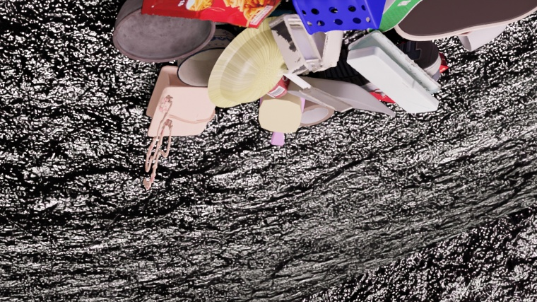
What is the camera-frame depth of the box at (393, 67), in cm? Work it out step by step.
Opposite edges: (356, 40), (436, 109)
Actual size parallel to the image plane ~ 18.5 cm
Apparent size = sqrt((436 - 356)**2 + (109 - 40)**2) = 106 px
Focal length ~ 650 px
Depth = focal length * actual size / apparent size = 650 * 18.5 / 106 = 113.4 cm
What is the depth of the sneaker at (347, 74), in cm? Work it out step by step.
Opposite edges: (314, 76), (443, 53)
Actual size parallel to the image plane ~ 25.1 cm
Apparent size = sqrt((443 - 314)**2 + (76 - 53)**2) = 131 px
Depth = focal length * actual size / apparent size = 650 * 25.1 / 131 = 124.5 cm
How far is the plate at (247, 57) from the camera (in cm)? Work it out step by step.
Opposite edges: (208, 94), (287, 70)
Actual size parallel to the image plane ~ 13.7 cm
Apparent size = sqrt((287 - 208)**2 + (94 - 70)**2) = 83 px
Depth = focal length * actual size / apparent size = 650 * 13.7 / 83 = 107.3 cm
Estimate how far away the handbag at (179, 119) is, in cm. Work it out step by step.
Opposite edges: (207, 92), (143, 185)
Actual size parallel to the image plane ~ 20.0 cm
Apparent size = sqrt((207 - 143)**2 + (185 - 92)**2) = 113 px
Depth = focal length * actual size / apparent size = 650 * 20.0 / 113 = 115.0 cm
